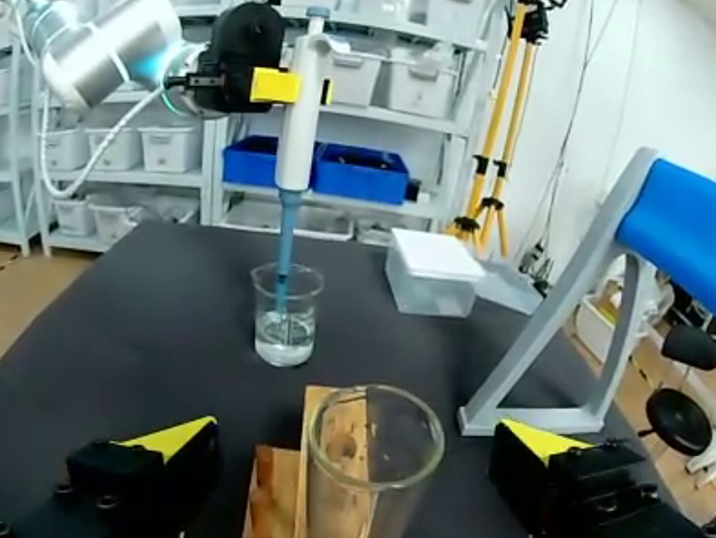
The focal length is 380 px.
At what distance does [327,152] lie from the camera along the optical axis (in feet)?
6.87

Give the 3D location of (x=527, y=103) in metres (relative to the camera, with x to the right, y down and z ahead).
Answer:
(1.040, -1.038, 2.059)

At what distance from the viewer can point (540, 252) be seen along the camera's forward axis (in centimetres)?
239.4

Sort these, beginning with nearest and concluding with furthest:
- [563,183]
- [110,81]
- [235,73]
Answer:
[235,73] → [110,81] → [563,183]

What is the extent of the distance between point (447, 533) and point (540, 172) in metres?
2.46

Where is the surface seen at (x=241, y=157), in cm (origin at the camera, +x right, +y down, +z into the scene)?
(-51.9, -50.1, 161.8)

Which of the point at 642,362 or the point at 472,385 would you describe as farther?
the point at 642,362

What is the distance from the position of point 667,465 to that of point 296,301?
74.10 inches

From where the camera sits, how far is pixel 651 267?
24.2 centimetres

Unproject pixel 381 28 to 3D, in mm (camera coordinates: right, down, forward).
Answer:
(102, -1066, 1461)

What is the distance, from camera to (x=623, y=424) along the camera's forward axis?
0.33 m

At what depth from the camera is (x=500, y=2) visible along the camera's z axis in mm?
1365

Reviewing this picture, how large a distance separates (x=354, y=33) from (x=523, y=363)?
78.89 inches

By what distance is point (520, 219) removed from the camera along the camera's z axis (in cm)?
240.0

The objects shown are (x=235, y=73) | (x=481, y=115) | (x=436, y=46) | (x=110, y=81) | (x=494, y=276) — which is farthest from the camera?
(x=481, y=115)

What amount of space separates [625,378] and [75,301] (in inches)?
91.59

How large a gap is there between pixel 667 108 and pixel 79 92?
131.54 inches

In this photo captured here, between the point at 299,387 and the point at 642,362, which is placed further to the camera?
the point at 642,362

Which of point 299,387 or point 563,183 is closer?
point 299,387

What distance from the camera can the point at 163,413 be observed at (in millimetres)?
276

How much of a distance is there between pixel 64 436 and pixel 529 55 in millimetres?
2121

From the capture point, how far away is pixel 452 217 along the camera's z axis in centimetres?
183.2

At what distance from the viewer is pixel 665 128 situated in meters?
2.10
